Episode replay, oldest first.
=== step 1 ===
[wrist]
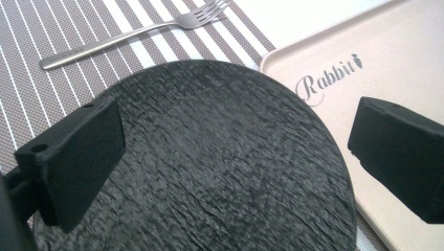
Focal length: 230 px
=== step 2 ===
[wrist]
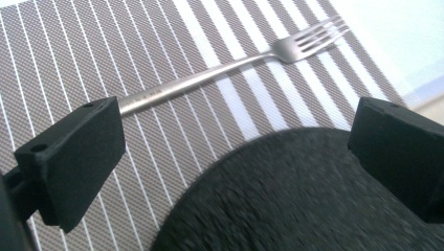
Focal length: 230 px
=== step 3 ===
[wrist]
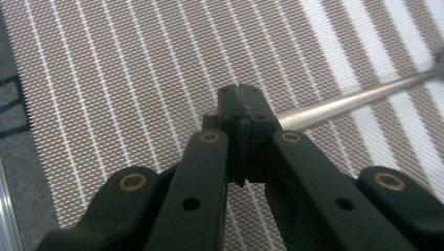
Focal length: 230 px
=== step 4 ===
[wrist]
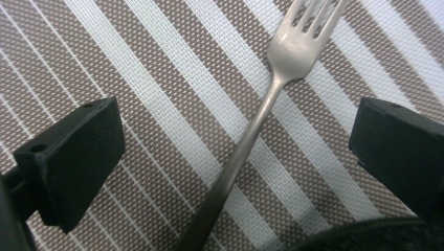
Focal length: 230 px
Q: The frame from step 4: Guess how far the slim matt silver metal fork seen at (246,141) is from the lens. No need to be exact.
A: 0.10 m
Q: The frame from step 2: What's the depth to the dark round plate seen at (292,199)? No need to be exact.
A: 0.13 m
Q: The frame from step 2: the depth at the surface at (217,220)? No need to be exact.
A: 0.12 m
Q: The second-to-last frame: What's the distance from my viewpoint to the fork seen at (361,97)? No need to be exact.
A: 0.12 m
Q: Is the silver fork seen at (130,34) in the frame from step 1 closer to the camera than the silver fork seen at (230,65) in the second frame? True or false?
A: false
